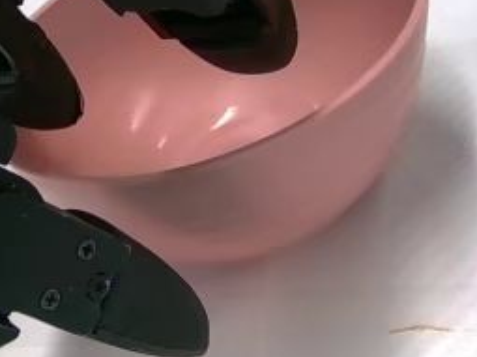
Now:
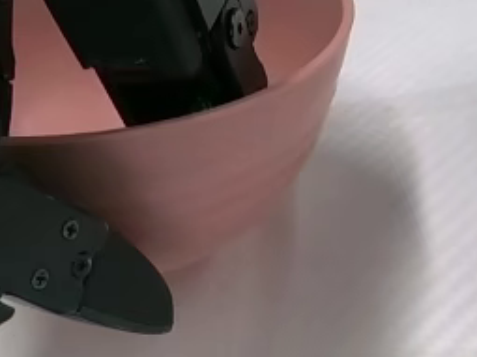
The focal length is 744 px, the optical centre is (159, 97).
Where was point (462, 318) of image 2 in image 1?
[471, 256]
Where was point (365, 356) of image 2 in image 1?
[383, 289]
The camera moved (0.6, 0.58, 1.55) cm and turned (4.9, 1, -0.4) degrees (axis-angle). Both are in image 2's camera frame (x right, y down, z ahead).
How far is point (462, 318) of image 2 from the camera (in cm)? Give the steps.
In image 1: (471, 256)
Lens distortion: small
With the camera's turn undone = (471, 256) rotated by (-4.9, -1, 0.4) degrees = (461, 325)
Shift in y = 325 - 318 = 7 px, too small to triangulate
Depth by eye ≈ 15.3 cm
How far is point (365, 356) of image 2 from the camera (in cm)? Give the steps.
In image 1: (383, 289)
Lens distortion: small
With the camera's turn undone = (383, 289) rotated by (-4.9, -1, 0.4) degrees = (373, 359)
Shift in x = 373 - 365 = 8 px, too small to triangulate
Depth by eye ≈ 15.3 cm
